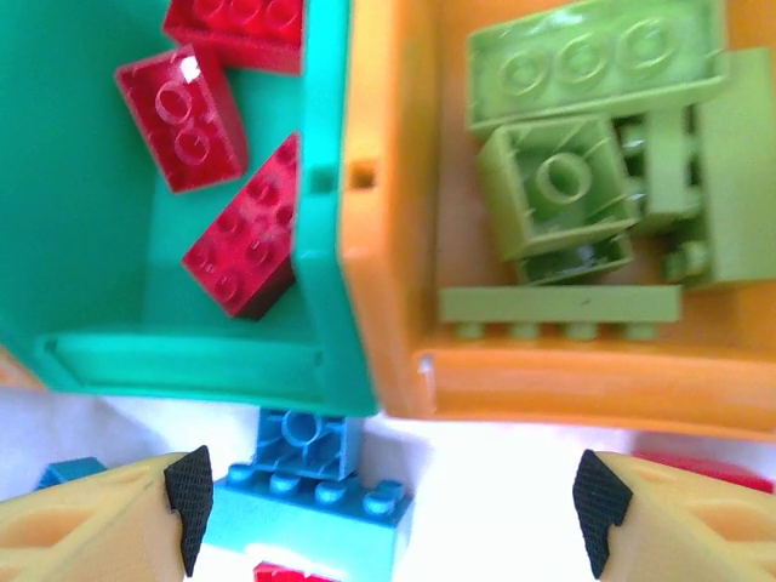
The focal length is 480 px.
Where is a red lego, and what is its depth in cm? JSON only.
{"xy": [176, 91], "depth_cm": 17.3}
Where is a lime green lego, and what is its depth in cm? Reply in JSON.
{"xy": [618, 57], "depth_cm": 12.6}
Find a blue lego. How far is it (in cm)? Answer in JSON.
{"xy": [63, 469], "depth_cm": 17.6}
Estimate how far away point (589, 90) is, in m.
0.127
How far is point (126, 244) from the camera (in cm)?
18.5
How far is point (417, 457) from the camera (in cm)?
17.0
